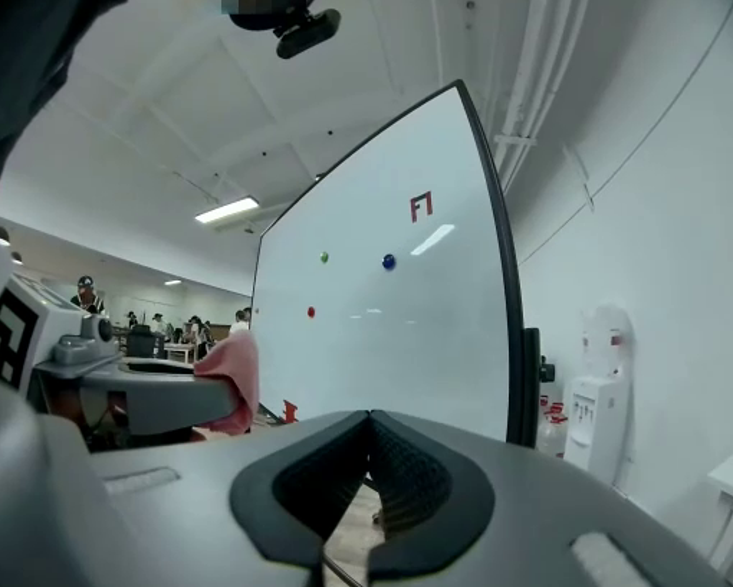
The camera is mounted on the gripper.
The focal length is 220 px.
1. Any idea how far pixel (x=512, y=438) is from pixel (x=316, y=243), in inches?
26.3 in
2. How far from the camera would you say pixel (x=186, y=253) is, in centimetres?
360.3 cm
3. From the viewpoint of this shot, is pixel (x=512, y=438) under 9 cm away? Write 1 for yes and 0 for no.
0
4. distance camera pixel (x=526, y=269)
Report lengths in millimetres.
2313 mm
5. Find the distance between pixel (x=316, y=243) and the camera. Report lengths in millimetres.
669 mm
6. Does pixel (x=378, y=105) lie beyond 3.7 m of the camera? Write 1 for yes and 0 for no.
0
